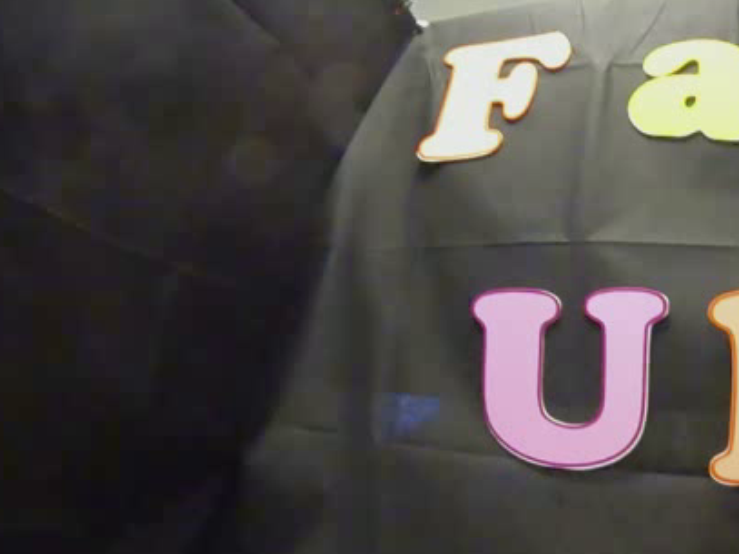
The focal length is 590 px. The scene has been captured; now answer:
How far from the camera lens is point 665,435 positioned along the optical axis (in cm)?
65.1

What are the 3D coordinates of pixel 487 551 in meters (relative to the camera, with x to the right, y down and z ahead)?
(0.139, 0.452, 0.750)

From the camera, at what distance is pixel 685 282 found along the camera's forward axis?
70.0 cm

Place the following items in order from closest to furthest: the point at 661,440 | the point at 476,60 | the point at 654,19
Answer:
the point at 661,440, the point at 654,19, the point at 476,60

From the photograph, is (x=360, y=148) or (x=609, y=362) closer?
(x=609, y=362)

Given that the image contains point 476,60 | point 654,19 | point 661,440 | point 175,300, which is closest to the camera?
point 661,440

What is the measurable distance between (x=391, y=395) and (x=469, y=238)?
319 mm

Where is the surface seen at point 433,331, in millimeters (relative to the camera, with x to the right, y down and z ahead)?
(103, 100, 933)

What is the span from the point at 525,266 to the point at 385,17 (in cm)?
69.4

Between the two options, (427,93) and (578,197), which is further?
(427,93)

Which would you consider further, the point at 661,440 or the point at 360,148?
the point at 360,148

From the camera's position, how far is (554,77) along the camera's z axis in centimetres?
99.3

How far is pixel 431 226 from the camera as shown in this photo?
1.018 metres

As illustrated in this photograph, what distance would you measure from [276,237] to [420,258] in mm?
256

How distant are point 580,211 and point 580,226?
29mm

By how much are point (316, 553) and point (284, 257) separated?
56.0 cm

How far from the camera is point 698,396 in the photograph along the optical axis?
63.7 cm

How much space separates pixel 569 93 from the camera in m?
0.957

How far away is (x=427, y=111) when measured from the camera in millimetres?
1140

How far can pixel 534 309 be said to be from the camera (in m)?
0.827

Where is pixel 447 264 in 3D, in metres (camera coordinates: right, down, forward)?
(0.131, -0.023, 0.965)

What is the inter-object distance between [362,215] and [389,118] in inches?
9.51

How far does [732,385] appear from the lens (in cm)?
61.2
